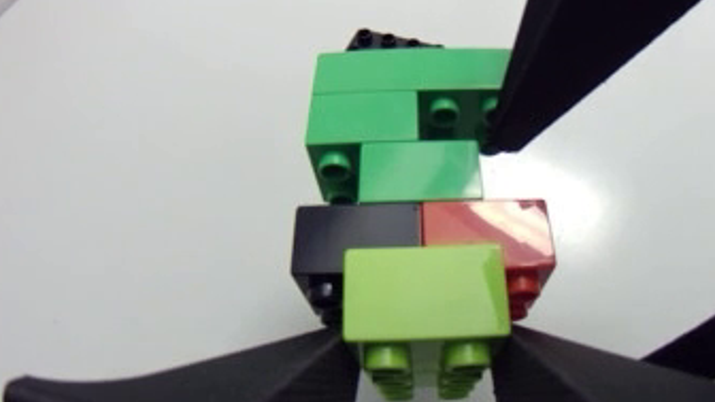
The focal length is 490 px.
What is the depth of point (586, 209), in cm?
25.1
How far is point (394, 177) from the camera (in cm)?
12.3
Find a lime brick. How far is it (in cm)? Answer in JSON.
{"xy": [428, 298], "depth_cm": 9.1}
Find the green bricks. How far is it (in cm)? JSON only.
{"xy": [403, 101], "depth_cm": 13.6}
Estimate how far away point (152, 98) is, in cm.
29.5
